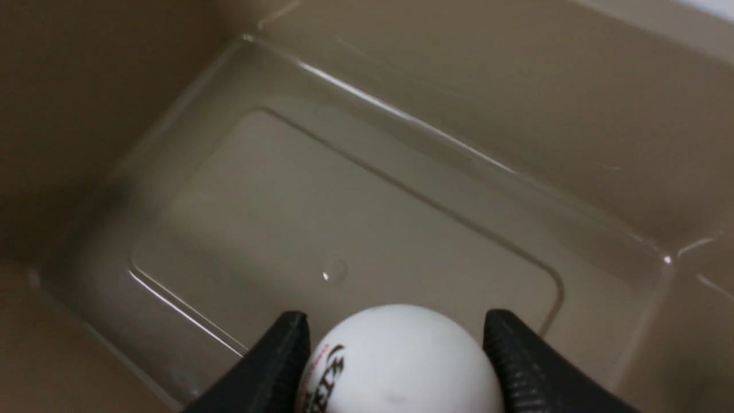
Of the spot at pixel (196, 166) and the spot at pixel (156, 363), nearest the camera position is the spot at pixel (156, 363).
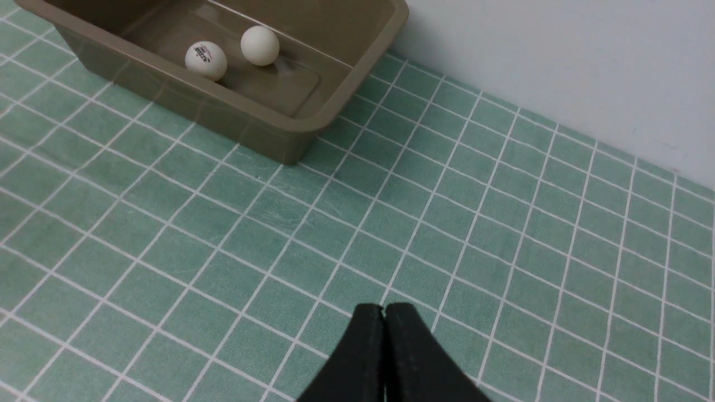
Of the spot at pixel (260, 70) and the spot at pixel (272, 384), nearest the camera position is the spot at pixel (272, 384).
